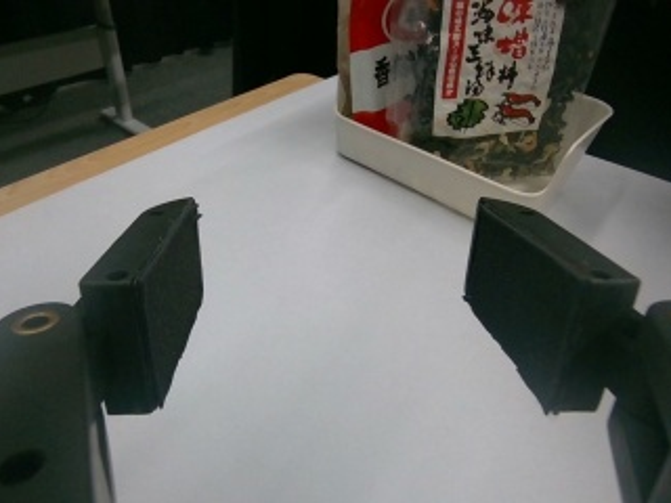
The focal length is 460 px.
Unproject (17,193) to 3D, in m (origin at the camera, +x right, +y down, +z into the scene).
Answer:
(-0.308, -0.056, 0.419)

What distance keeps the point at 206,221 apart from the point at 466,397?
0.251 m

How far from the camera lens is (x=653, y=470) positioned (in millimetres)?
66

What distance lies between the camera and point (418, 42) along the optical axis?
0.402 m

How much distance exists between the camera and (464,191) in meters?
0.419

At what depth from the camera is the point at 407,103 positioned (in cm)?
43.4

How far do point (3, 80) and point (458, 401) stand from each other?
1.796m

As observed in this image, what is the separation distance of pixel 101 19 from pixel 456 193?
5.444 feet

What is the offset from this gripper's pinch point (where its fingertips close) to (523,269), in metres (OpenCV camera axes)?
(0.039, 0.008, -0.017)

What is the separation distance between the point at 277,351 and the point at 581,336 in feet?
0.781

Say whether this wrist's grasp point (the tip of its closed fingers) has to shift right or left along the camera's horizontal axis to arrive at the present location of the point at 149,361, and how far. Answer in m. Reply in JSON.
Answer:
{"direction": "left", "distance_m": 0.030}

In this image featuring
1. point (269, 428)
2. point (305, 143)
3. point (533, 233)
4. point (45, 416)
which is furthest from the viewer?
point (305, 143)

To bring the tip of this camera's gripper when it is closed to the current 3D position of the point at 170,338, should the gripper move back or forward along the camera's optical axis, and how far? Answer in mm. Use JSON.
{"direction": "back", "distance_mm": 22}

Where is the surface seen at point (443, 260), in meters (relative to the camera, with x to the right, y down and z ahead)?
(0.090, 0.008, 0.388)

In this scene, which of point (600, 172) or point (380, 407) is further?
point (600, 172)

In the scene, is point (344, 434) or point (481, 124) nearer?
point (344, 434)

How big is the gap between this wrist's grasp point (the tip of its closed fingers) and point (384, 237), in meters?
0.298

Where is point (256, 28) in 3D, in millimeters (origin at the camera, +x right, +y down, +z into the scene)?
(-251, -711, 1430)

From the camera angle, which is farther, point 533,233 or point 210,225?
point 210,225

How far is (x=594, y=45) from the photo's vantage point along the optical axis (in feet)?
1.276

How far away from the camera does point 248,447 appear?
247 millimetres

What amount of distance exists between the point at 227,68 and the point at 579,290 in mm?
2639

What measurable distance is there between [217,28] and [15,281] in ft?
8.581

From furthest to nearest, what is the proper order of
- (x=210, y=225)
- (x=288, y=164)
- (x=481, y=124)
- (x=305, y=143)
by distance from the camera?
(x=305, y=143), (x=288, y=164), (x=481, y=124), (x=210, y=225)

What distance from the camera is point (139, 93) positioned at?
6.861ft

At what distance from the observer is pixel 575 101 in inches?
16.31

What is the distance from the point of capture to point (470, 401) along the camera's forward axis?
28.8 cm
